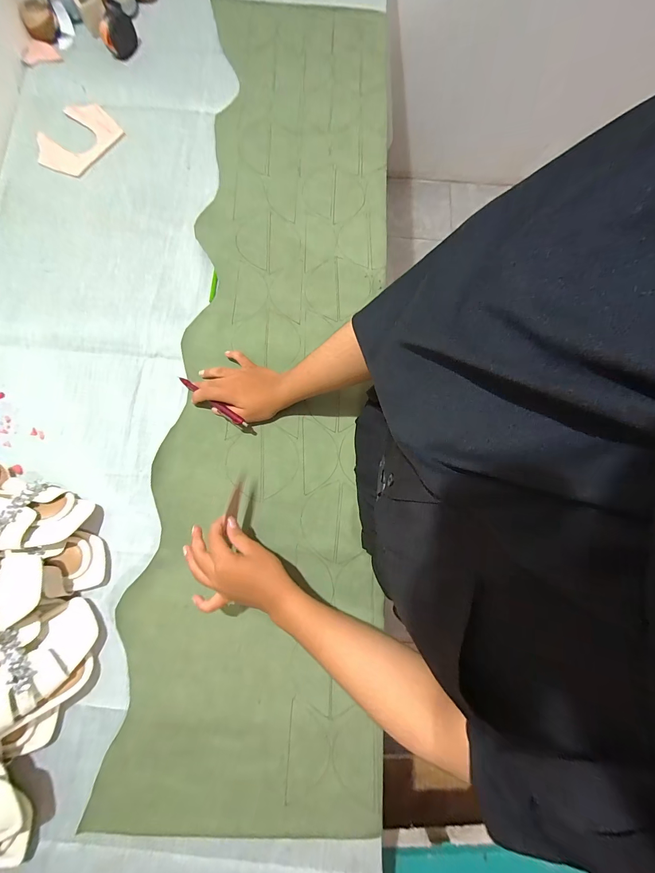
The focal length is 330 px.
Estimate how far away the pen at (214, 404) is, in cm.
50.2
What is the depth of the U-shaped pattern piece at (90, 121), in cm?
59.9
